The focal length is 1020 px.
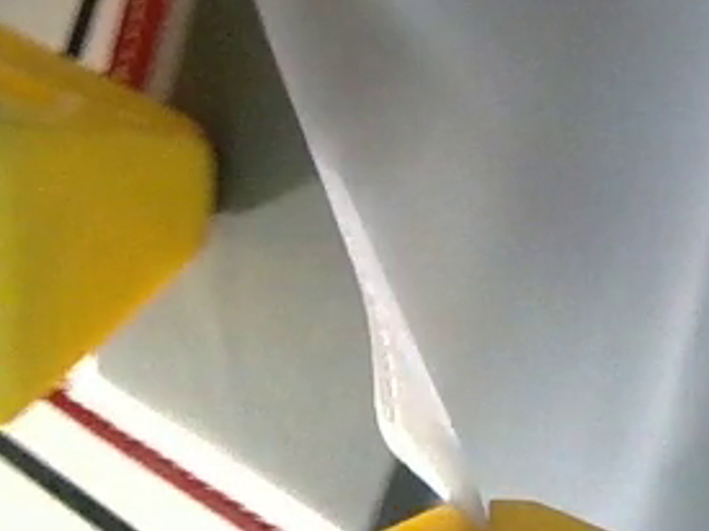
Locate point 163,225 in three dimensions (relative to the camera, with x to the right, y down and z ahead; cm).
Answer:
(-2.2, -0.5, 12.4)

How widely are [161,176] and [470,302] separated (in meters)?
0.039

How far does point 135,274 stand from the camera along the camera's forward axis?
0.121 meters

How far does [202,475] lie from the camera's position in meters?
0.150

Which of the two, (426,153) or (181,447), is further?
(181,447)

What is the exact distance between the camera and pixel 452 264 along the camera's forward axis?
12.3cm

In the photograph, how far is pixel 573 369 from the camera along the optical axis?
0.116 metres

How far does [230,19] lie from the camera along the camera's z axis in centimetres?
14.2

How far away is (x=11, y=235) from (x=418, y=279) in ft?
0.157

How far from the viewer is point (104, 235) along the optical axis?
0.376 ft

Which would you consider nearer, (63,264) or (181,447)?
(63,264)

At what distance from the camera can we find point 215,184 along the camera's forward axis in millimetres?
145

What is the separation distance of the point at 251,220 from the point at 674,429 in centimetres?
6.4

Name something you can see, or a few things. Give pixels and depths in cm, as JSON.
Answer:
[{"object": "translucent pocket leaf", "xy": [617, 132], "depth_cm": 11.1}]

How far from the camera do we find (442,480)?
12.8 centimetres

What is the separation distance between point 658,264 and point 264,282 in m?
0.056

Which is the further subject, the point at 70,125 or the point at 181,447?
the point at 181,447

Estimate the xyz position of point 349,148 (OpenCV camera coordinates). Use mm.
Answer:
(0, -15, 132)
